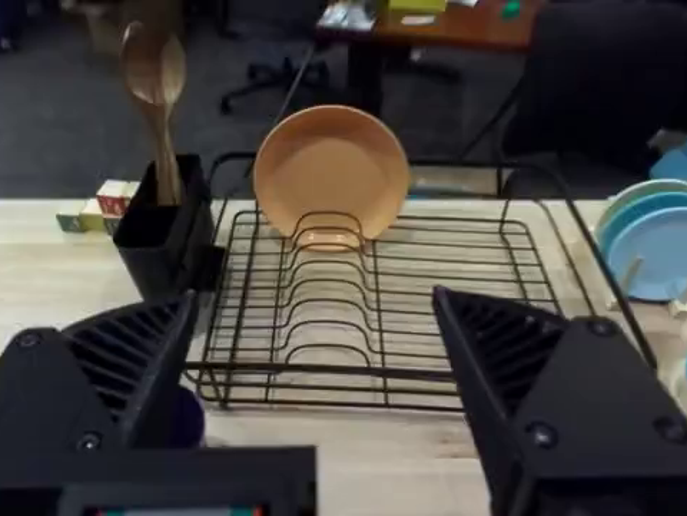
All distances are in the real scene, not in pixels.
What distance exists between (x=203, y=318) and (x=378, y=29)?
45.81 inches

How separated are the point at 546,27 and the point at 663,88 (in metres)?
0.294

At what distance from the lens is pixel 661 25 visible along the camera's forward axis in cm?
112.1

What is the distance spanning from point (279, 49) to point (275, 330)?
2.980 m

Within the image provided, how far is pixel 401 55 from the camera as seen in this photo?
286.2cm

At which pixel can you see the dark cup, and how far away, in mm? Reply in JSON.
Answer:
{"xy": [185, 416], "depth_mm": 382}

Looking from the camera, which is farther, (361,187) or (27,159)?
(27,159)

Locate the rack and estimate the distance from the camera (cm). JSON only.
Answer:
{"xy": [381, 310], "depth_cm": 57.7}

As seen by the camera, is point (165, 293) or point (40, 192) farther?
point (40, 192)

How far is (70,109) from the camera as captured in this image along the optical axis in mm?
2615

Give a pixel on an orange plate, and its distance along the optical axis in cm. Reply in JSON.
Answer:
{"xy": [331, 171], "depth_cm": 60.2}

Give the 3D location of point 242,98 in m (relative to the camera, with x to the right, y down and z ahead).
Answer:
(-0.533, -0.843, 2.720)

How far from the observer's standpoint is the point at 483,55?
3.174 m

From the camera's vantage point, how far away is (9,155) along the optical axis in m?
2.289

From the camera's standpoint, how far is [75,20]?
11.526 ft

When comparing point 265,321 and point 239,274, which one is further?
point 239,274

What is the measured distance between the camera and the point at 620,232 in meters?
0.554

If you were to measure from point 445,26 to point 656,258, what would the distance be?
1.122 meters

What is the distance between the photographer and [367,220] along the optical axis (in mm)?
625

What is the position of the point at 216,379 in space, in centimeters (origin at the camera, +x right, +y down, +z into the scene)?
(-12.3, 11.7, 50.0)
